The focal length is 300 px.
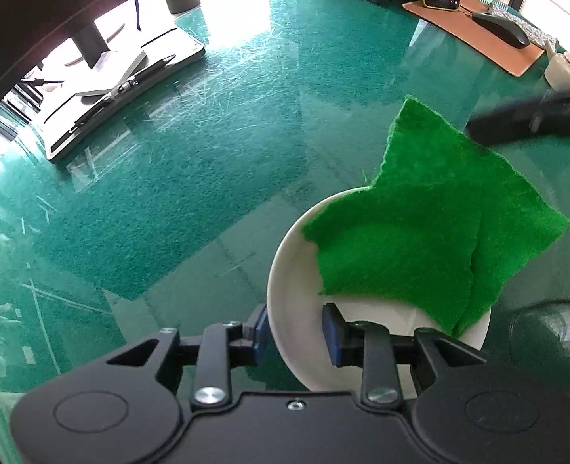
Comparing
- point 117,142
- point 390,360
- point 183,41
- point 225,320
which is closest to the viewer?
point 390,360

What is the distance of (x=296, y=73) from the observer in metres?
0.269

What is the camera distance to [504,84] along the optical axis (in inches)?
10.07

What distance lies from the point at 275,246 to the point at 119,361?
0.446 feet

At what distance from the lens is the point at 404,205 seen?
0.139m

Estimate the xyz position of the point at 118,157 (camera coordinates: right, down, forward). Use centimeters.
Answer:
(-16.2, -7.2, 24.7)

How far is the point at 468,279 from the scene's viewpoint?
13.0 cm

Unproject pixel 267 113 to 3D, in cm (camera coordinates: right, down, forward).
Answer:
(-1.6, -10.6, 24.8)

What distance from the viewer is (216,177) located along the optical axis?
225 mm

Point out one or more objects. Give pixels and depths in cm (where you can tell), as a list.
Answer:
- mouse (502,28): 28.0 cm
- pen (126,84): 26.3 cm
- brown mat (479,32): 30.0 cm
- glass lid (558,330)
- white bowl (297,314): 13.2 cm
- folded green scouring cloth (431,220): 13.7 cm

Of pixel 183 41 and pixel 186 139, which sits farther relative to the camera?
pixel 183 41

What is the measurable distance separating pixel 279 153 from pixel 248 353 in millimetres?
167

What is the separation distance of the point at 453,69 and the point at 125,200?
0.372m

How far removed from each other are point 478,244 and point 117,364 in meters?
0.164

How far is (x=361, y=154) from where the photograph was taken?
8.75 inches

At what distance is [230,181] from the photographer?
0.222 metres

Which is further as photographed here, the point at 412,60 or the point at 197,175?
the point at 412,60

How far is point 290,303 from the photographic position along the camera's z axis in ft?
0.434
